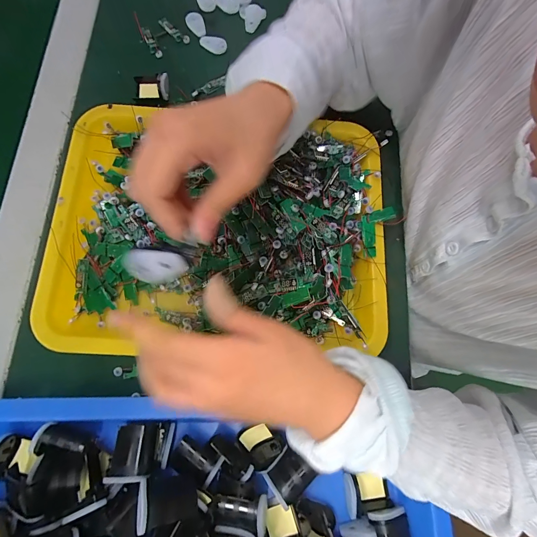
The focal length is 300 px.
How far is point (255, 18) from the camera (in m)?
0.40
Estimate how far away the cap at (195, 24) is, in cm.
38.8
